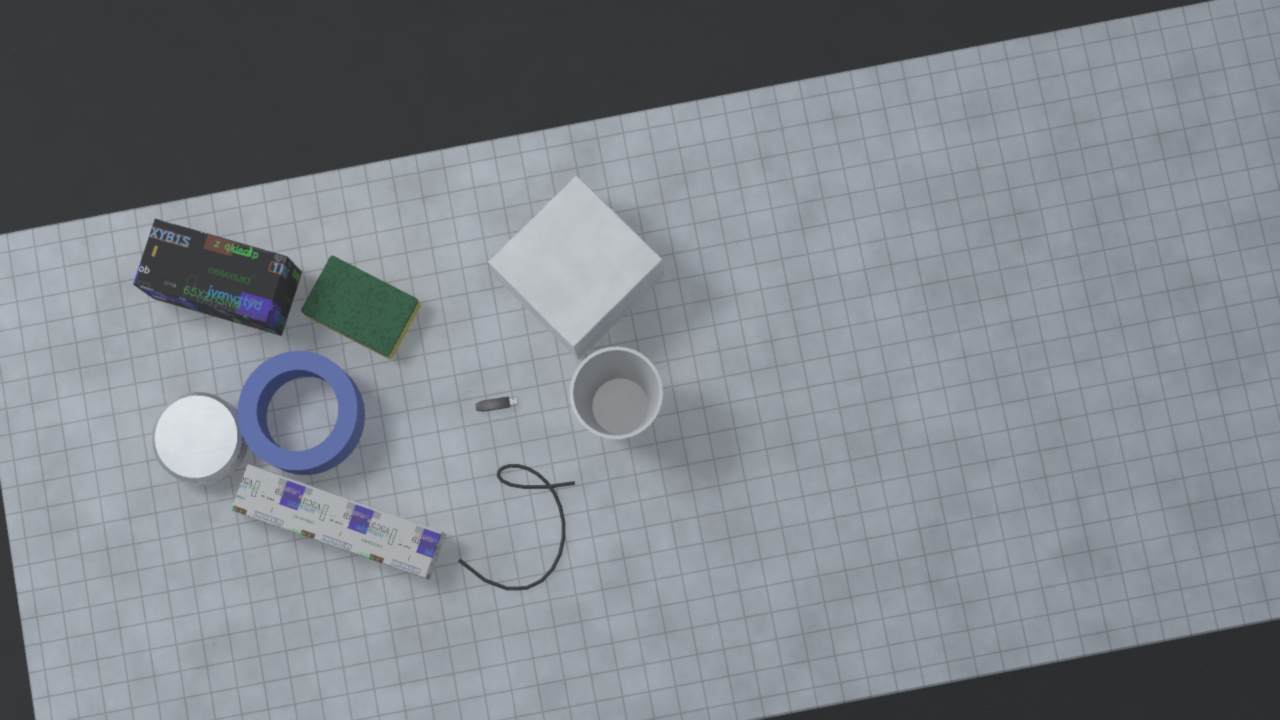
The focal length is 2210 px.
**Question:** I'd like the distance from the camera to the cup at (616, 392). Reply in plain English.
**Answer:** Relative to the camera, the cup at (616, 392) sits at a depth of 2.08 metres.

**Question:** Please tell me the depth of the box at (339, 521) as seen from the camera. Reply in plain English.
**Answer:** Measured from the camera, the box at (339, 521) is 2.04 metres away.

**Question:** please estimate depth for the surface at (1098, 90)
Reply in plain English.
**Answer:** In this image, the depth of the surface at (1098, 90) is roughly 2.12 metres.

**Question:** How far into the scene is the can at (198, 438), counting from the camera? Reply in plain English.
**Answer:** Looking through the camera, the can at (198, 438) is about 2.06 metres away.

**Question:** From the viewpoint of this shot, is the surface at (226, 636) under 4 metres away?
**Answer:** Yes

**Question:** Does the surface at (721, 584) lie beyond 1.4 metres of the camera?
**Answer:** Yes

